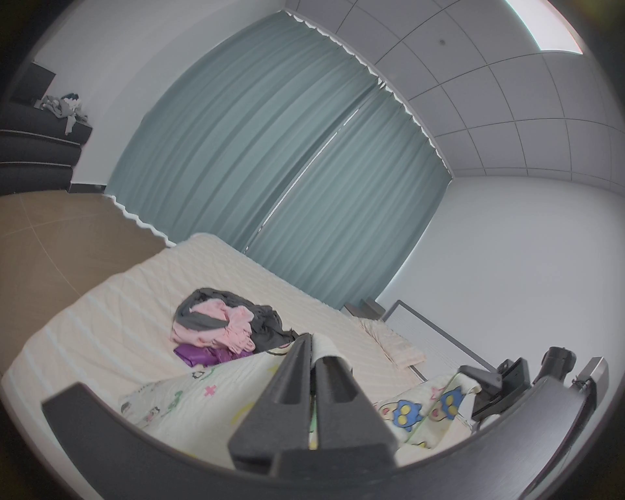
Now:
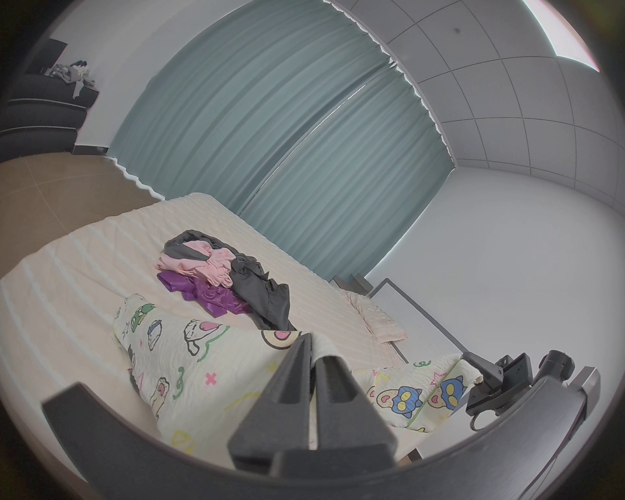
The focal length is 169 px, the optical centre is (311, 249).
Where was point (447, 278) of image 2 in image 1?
[460, 293]
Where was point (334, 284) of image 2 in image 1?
[346, 312]
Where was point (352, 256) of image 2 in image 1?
[361, 281]
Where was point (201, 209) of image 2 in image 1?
[207, 254]
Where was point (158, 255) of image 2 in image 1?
[170, 324]
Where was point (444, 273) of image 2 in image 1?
[457, 288]
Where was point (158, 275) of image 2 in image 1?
[175, 351]
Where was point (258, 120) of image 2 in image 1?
[257, 153]
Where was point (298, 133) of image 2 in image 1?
[298, 164]
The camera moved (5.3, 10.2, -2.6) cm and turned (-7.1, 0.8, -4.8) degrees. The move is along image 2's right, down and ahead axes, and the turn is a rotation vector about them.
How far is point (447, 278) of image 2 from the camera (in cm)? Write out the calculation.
Same point in image 1: (460, 293)
Lens distortion: too large to triangulate
Estimated depth ≈ 135.9 cm
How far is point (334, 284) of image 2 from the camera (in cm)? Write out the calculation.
Same point in image 1: (346, 312)
Lens distortion: small
Without the rotation = (346, 312) rotated by (7.1, -0.8, 4.8) degrees = (338, 291)
Disparity in y = 291 − 284 = 7 px, too small to triangulate
Estimated depth ≈ 207.3 cm
